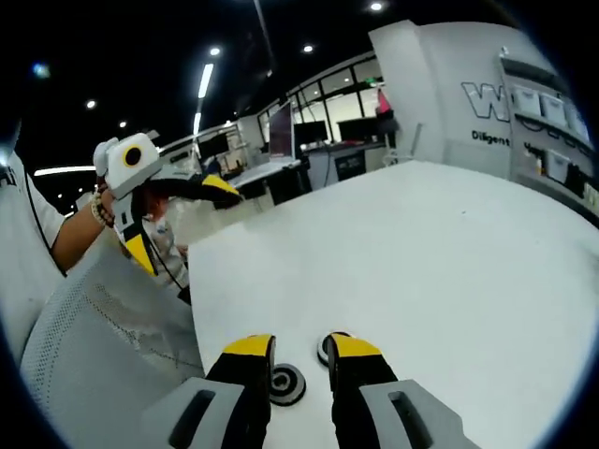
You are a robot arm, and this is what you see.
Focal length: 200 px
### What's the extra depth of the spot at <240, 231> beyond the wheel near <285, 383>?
About 0.373 metres further away.

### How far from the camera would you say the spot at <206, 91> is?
2.504 metres or so.

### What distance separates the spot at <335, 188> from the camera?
Somewhere near 0.683 metres.

